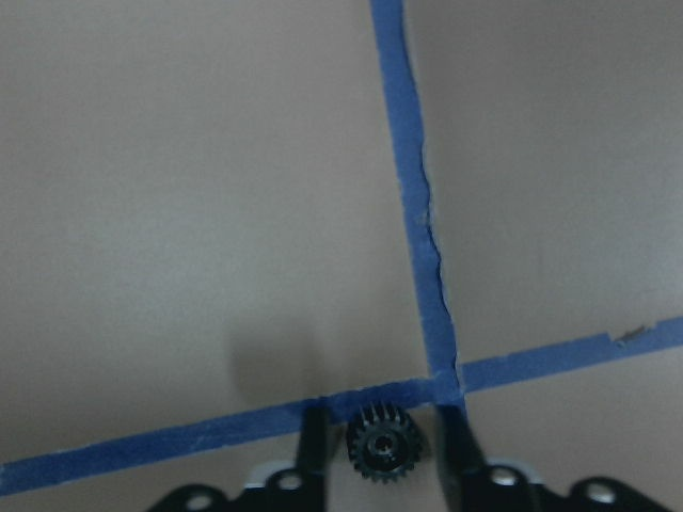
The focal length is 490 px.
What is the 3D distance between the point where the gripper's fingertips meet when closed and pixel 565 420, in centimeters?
6.0

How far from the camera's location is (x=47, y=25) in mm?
133

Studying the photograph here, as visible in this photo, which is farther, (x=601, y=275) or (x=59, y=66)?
(x=601, y=275)

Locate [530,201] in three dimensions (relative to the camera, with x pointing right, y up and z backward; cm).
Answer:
(5.7, 1.7, -15.2)

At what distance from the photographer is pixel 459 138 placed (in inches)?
5.79

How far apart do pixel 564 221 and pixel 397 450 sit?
0.086 metres

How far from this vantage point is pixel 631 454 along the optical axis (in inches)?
6.54

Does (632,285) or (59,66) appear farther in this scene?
(632,285)

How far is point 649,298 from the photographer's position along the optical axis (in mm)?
159

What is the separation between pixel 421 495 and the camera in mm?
106

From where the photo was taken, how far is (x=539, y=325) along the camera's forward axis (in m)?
0.157

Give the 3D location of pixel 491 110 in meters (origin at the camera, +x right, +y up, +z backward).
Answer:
(0.044, 0.044, -0.147)

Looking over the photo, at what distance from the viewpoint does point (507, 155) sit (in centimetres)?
14.9

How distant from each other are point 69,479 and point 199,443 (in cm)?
4.0

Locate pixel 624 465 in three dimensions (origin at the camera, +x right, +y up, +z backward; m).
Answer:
(0.095, -0.070, -0.166)

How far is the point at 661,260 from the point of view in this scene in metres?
0.158

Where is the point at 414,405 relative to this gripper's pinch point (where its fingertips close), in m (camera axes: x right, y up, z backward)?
(0.010, 0.011, 0.003)

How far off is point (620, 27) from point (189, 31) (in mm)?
126

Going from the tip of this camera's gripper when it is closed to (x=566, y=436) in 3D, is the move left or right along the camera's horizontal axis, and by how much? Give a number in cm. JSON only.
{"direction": "right", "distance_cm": 6.1}

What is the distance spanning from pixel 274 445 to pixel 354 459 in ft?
0.087

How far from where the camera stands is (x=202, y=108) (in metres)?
0.139
